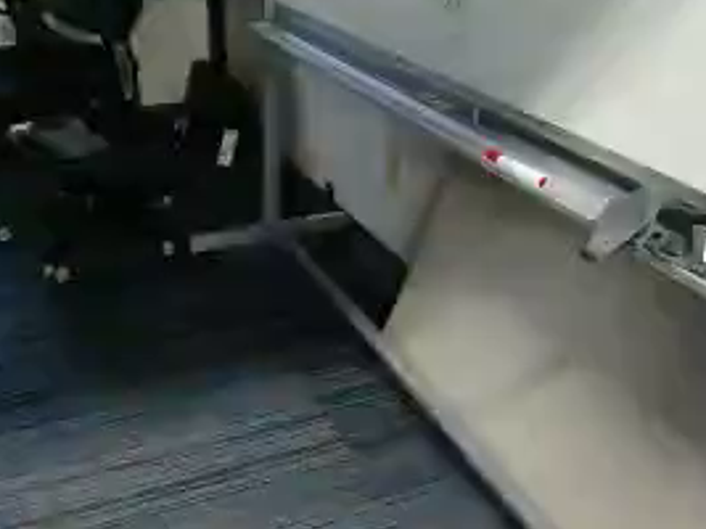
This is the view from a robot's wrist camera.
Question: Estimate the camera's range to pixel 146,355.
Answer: About 160.9cm.

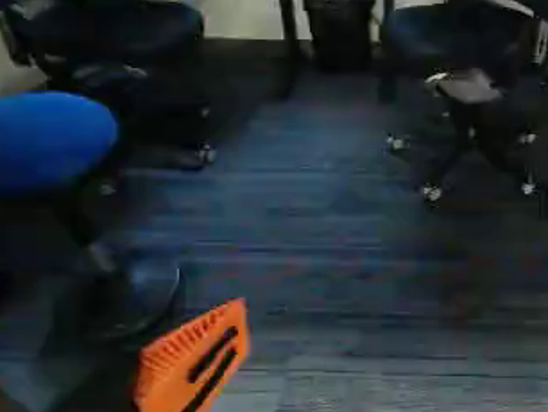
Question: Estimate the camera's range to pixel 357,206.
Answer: About 153.8cm.

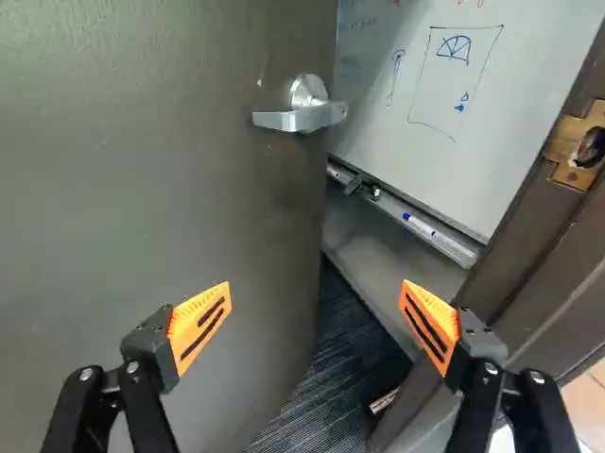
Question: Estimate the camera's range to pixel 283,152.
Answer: About 37.1cm.

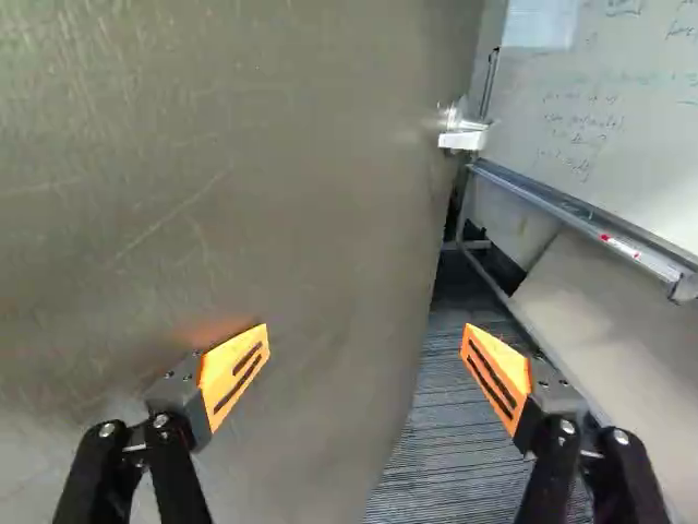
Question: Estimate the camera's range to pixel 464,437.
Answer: About 95.4cm.

